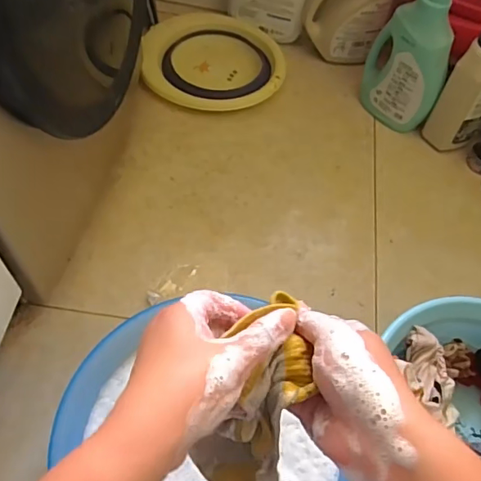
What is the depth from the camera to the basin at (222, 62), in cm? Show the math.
Edges: (142, 62), (285, 62)
Physical size across the line of sight ≈ 32.2 cm
Apparent size = 285 − 142 = 143 px
Focal length ≈ 490 px
Distance = focal length × physical size / apparent size = 490 × 32.2 / 143 = 110.3 cm
